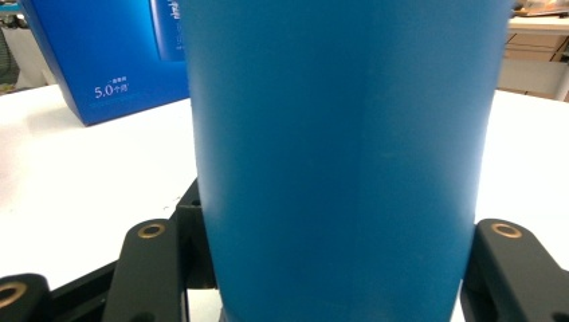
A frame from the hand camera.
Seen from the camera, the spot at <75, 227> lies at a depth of 17.1 centimetres.
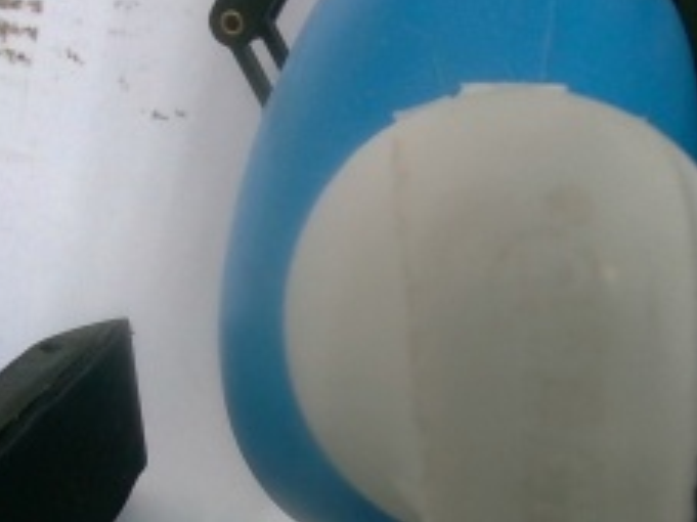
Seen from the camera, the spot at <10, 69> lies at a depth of 30.8 centimetres.
